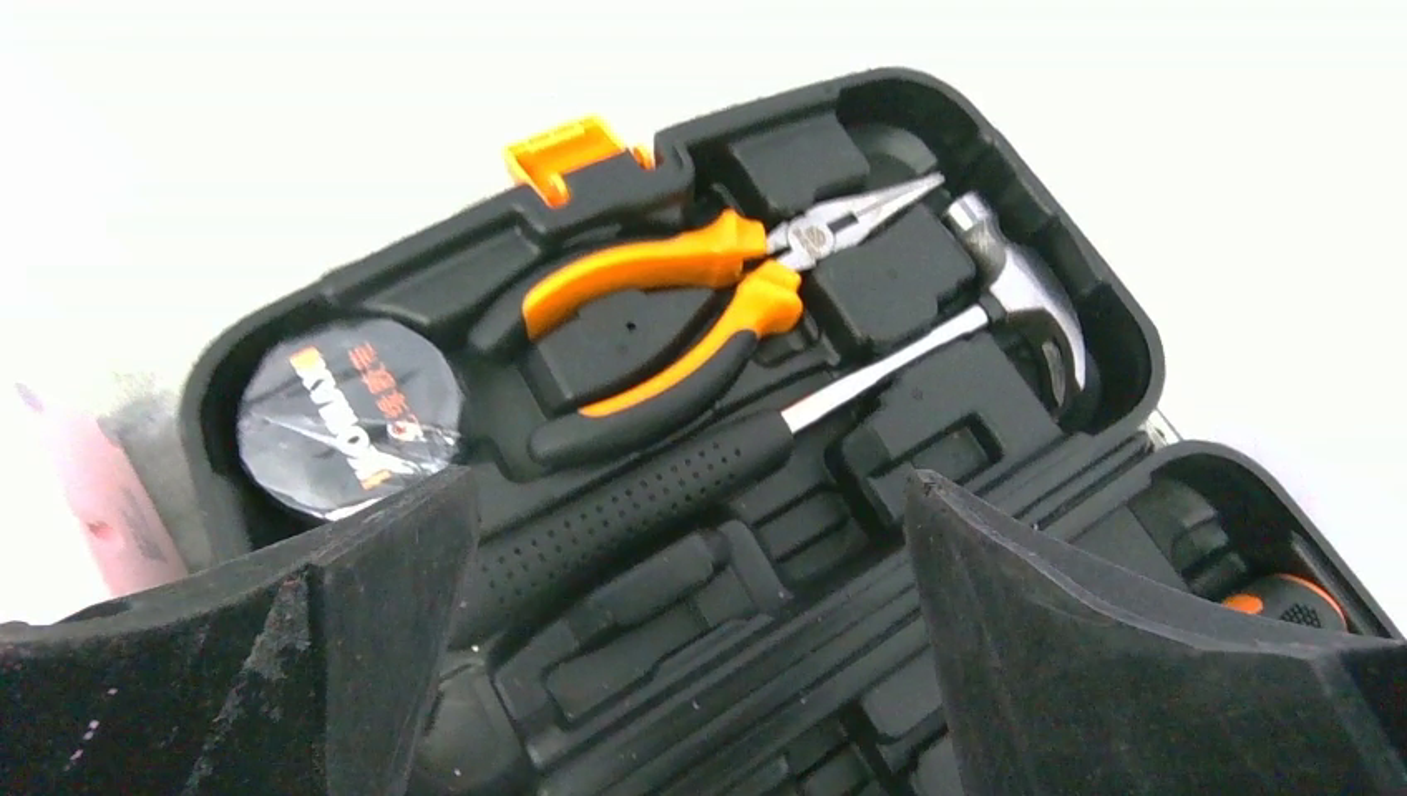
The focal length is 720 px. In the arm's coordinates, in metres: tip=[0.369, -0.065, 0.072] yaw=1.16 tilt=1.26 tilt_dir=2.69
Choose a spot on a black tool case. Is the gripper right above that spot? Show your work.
Black tool case: pixel (749, 687)
Spot straight below the gripper: (677, 527)
Gap right in the image ≈ 0.017 m
Gap up in the image ≈ -0.039 m
Image right, in the arm's axes = (cos(yaw), sin(yaw)) = (cos(1.16), sin(1.16)) = (0.399, 0.917)
Image up, in the arm's axes = (-sin(yaw), cos(yaw)) = (-0.917, 0.399)
Move = gap right · image right + gap up · image up = 0.017 · (0.399, 0.917) + (-0.039) · (-0.917, 0.399) = (0.043, 0.000) m
New position = tip + move = (0.369, -0.065) + (0.043, 0.000) = (0.412, -0.065) m
Distance to move = √(0.043² + 0.000²) = 0.043 m
Lined up (within 0.02 m)? 0.043 ≥ 0.02, so no
